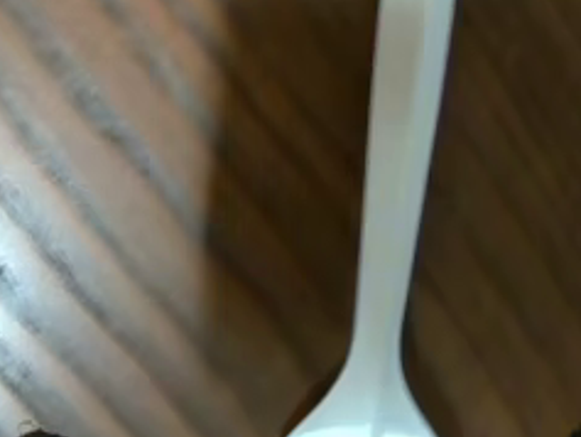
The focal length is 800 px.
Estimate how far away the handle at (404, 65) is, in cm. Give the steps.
True size: about 1.1 cm
Edges: (376, 62), (441, 69)
Size in pixels = sqrt((441 - 376)^2 + (69 - 62)^2) = 65 px
Depth = focal length * true size / size in pixels = 800 * 1.1 / 65 = 13.5 cm
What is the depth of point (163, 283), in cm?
13.8
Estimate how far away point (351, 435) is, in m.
0.142
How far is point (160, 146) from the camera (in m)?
0.133
